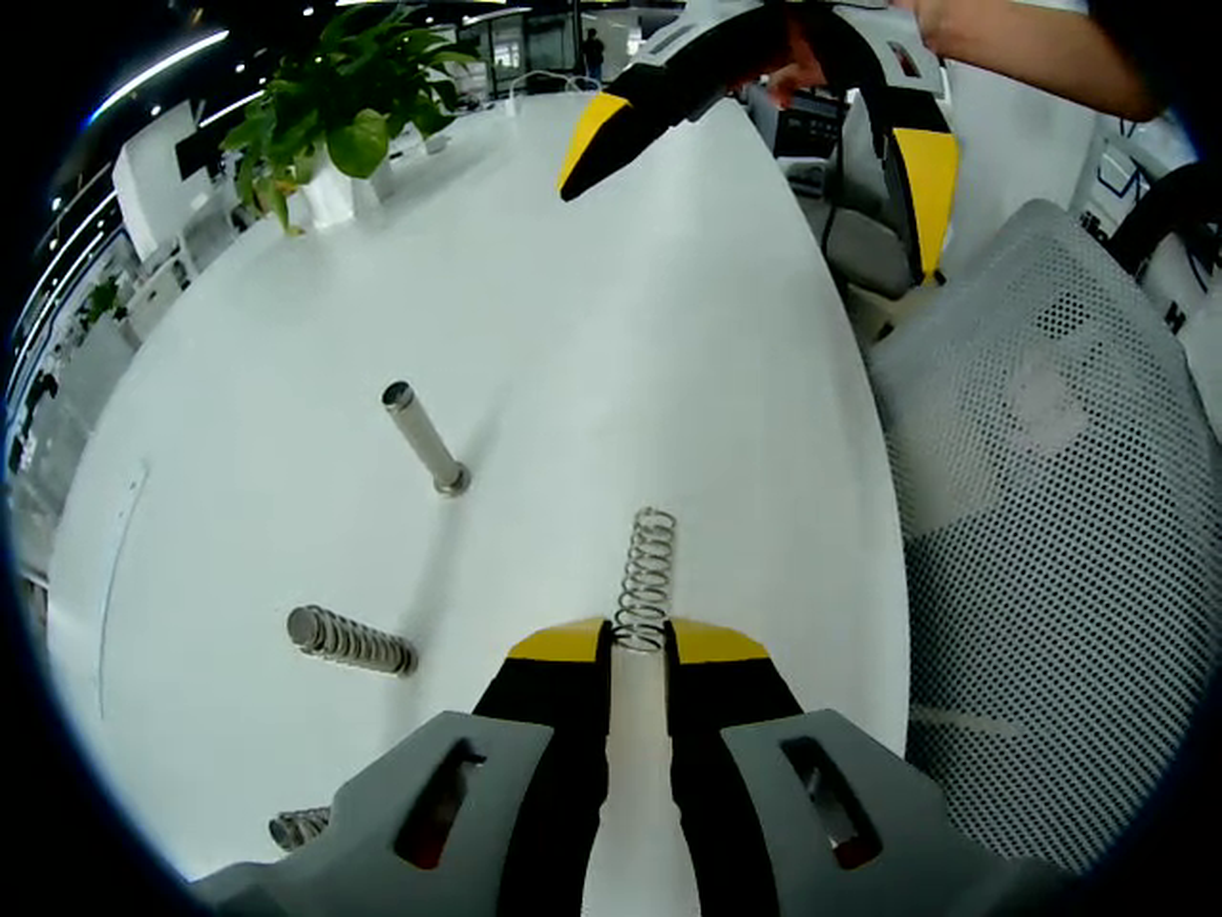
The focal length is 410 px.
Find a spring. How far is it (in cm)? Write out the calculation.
Location: (650, 564)
Endpoints: (625, 576), (670, 584)
Size in the image = sqrt((670 - 625)^2 + (584 - 576)^2) = 46 px
Actual size: about 1.7 cm
Distance = focal length * actual size / size in the image = 410 * 1.7 / 46 = 15.2 cm
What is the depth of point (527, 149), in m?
0.49
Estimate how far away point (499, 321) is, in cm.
22.9
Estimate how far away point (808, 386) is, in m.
0.20
